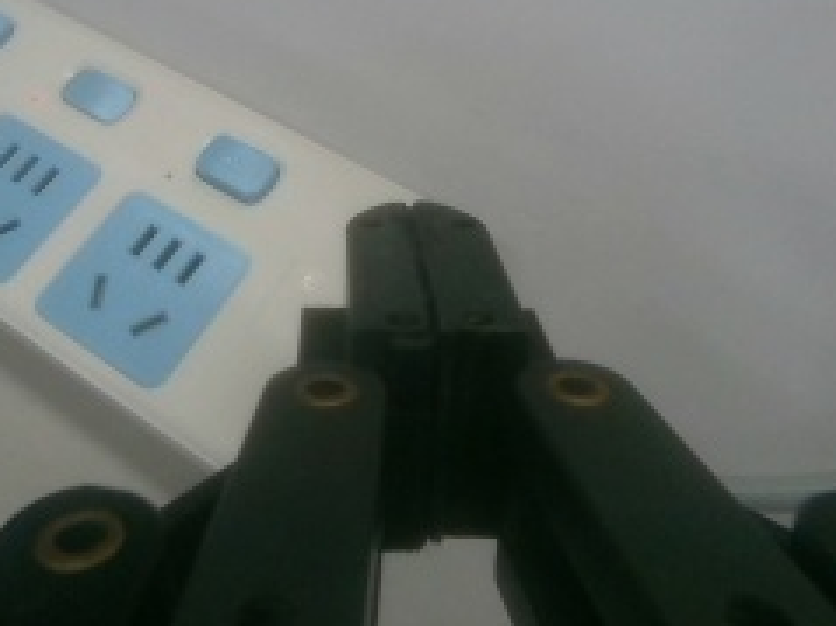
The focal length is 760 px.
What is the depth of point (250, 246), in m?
0.162
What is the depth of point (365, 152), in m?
0.208
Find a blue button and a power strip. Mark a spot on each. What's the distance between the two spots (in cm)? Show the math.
Blue button: at (236, 169), depth ≈ 16.9 cm
Power strip: at (110, 204), depth ≈ 16.8 cm
Gap in the image plane ≈ 2.9 cm
Depth gap = 16.9 - 16.8 = 0.1 cm
Total distance = √(gap in the image plane² + depth gap²) = √(2.9² + 0.1²) = 2.9 cm
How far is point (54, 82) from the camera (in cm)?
18.6
